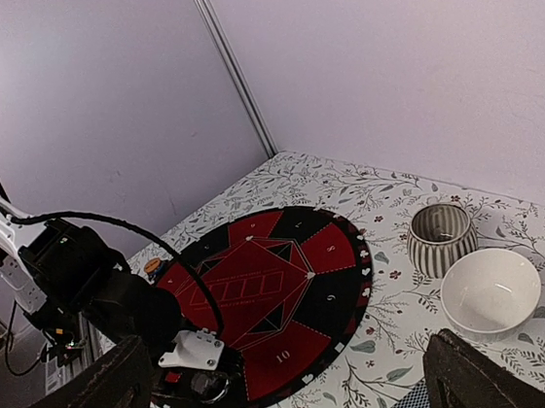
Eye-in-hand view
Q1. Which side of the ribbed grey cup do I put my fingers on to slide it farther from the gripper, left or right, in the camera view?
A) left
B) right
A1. A

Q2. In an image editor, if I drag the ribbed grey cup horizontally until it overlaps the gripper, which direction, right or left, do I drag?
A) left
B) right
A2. A

